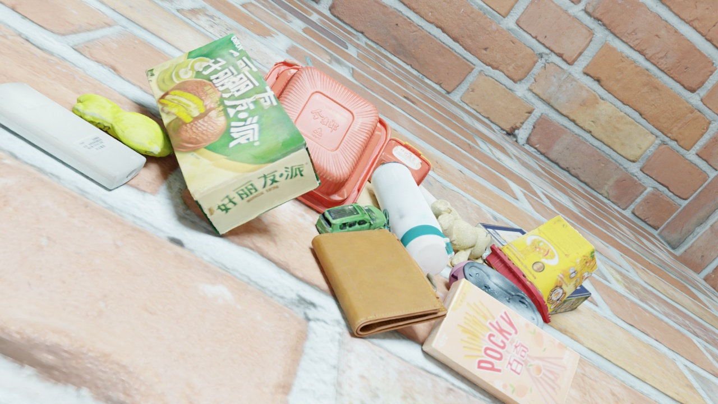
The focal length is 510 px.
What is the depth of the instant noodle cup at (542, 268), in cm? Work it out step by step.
Edge pixels: (498, 243), (573, 309)
True size ≈ 14.6 cm
Size in pixels = √((573 - 498)² + (309 - 243)²) = 100 px
Depth = focal length × true size / size in pixels = 510 × 14.6 / 100 = 74.5 cm
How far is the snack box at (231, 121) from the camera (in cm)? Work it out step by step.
Edge pixels: (186, 53), (266, 212)
True size ≈ 19.0 cm
Size in pixels = √((266 - 186)² + (212 - 53)²) = 178 px
Depth = focal length × true size / size in pixels = 510 × 19.0 / 178 = 54.4 cm
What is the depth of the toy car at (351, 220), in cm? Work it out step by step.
Edge pixels: (315, 224), (386, 218)
True size ≈ 8.7 cm
Size in pixels = √((386 - 315)² + (224 - 218)²) = 71 px
Depth = focal length × true size / size in pixels = 510 × 8.7 / 71 = 62.5 cm
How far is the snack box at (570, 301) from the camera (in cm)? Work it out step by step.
Edge pixels: (479, 223), (578, 306)
True size ≈ 22.7 cm
Size in pixels = √((578 - 479)² + (306 - 223)²) = 129 px
Depth = focal length × true size / size in pixels = 510 × 22.7 / 129 = 89.7 cm
